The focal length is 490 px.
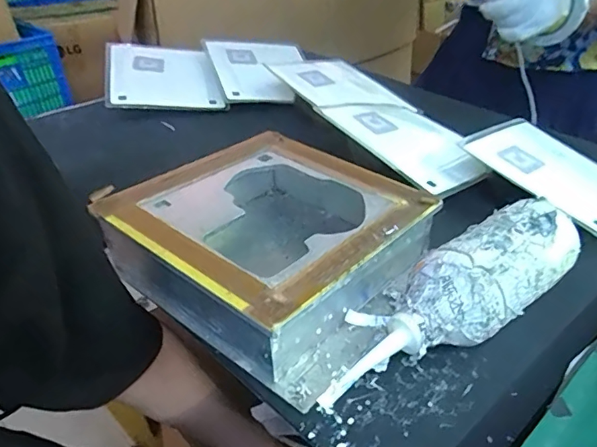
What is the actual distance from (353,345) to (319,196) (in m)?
0.200

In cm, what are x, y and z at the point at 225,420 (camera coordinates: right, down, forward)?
(-7.4, 20.2, 49.0)

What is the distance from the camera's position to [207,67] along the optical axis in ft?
2.432

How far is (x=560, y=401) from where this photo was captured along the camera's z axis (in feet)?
0.904

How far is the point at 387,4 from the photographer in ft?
3.694

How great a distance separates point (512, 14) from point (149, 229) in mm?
516

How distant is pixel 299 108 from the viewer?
0.653 meters

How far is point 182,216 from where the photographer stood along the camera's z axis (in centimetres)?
39.5

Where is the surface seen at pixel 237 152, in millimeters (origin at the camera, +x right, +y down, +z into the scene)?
(-58, -67, 493)

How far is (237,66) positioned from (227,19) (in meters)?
0.247

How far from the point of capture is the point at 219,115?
2.217ft

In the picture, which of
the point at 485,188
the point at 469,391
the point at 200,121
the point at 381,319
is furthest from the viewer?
the point at 200,121

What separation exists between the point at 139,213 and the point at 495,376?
29.4 centimetres

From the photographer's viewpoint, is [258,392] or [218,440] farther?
[218,440]

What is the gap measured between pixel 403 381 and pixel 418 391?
0.013 metres

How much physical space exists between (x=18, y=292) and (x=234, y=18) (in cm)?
75.1

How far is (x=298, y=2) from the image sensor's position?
89.6cm

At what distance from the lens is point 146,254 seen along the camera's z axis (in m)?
0.373

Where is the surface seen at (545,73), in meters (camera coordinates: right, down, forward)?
(0.379, -0.229, 0.738)

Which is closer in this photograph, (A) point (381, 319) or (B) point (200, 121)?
(A) point (381, 319)

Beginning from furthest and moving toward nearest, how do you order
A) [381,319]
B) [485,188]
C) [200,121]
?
[200,121], [485,188], [381,319]

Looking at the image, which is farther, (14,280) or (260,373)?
(260,373)

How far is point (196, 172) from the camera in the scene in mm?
452
